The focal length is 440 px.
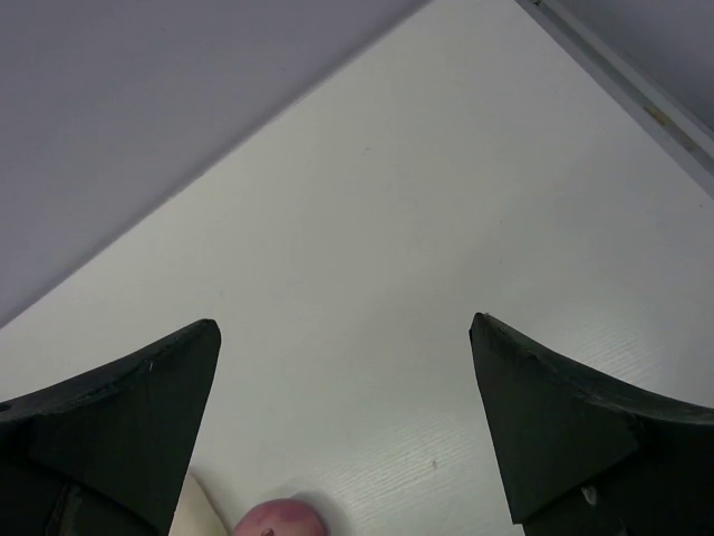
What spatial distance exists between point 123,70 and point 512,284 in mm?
458

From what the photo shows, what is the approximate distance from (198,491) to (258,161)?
1.269ft

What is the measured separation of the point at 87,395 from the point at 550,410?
0.091 m

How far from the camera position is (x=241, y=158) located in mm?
589

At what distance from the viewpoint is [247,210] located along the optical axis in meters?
0.551

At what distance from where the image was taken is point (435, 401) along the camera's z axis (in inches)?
14.65

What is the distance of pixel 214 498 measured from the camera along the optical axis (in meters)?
0.437

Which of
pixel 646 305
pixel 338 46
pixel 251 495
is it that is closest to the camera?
pixel 646 305

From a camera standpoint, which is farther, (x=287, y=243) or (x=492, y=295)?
(x=287, y=243)

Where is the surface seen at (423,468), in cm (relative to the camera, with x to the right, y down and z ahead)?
(5.2, 16.1, 35.9)

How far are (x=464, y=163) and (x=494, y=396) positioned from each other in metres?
0.347

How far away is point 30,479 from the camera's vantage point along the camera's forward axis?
0.213 feet

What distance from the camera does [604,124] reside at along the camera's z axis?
0.386 m

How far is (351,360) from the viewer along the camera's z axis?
420 mm

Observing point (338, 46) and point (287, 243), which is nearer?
point (287, 243)

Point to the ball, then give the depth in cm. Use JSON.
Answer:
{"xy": [281, 519], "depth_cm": 35.2}

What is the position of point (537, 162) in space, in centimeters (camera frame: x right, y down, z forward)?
(16.3, -10.0, 40.2)

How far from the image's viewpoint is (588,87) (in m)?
0.404
